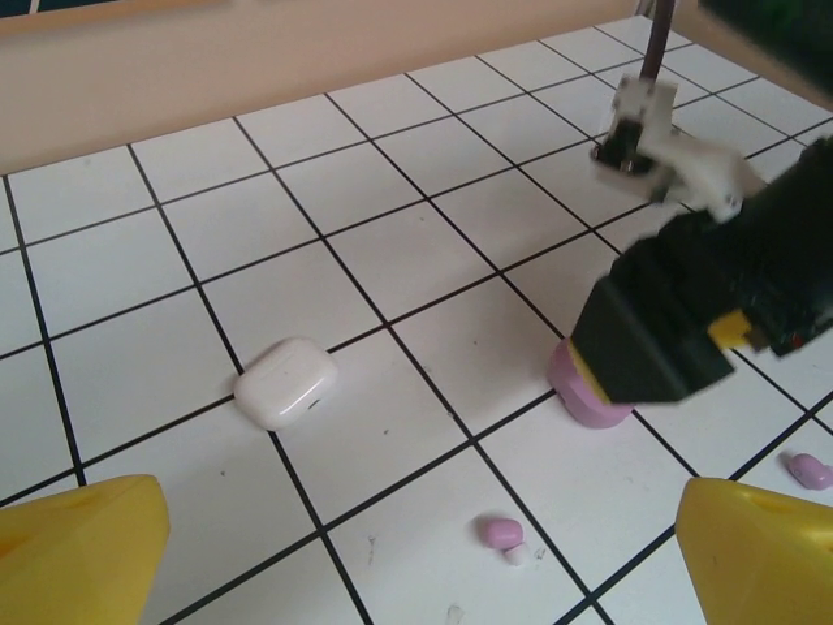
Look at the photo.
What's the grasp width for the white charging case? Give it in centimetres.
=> 5.7cm
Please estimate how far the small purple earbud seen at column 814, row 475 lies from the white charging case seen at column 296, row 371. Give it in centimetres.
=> 30.7cm
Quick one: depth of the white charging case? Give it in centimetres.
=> 30.8cm
